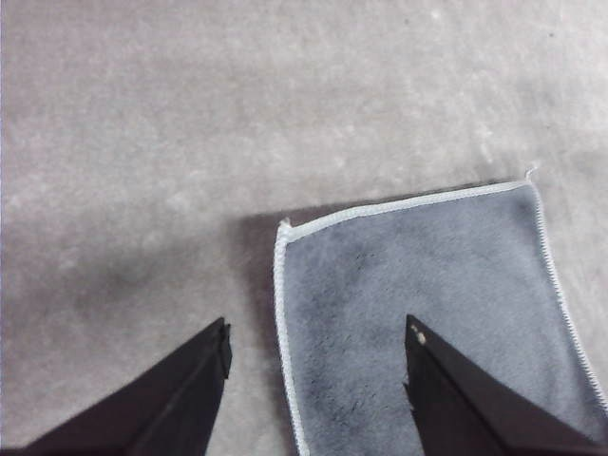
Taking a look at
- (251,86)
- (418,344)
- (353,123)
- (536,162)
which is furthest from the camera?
(536,162)

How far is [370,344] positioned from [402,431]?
0.158 feet

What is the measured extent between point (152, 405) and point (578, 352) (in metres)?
0.34

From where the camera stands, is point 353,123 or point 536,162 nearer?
point 353,123

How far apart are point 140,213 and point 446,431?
0.16 meters

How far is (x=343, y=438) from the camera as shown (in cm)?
21.5

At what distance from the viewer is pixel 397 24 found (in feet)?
1.10

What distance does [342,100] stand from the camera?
282mm

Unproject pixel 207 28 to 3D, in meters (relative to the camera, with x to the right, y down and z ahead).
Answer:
(-0.061, -0.111, 0.243)

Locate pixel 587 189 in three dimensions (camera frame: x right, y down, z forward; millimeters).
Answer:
(261, -36, 417)

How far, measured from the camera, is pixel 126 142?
0.663ft

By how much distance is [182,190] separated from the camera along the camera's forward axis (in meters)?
0.21

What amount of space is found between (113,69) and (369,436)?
221 millimetres

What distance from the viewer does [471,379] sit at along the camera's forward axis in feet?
0.30

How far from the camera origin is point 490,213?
32.3 cm

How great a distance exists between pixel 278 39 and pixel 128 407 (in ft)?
0.79

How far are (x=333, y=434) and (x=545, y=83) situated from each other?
0.40 m

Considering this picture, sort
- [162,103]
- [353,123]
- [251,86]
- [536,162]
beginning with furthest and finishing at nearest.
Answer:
[536,162]
[353,123]
[251,86]
[162,103]

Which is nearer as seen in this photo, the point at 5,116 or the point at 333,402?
the point at 5,116

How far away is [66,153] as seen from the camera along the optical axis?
7.37 inches

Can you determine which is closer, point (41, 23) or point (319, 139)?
point (41, 23)

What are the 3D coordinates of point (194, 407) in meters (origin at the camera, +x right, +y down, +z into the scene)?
(-0.026, 0.039, 0.093)

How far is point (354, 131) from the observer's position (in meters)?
0.28
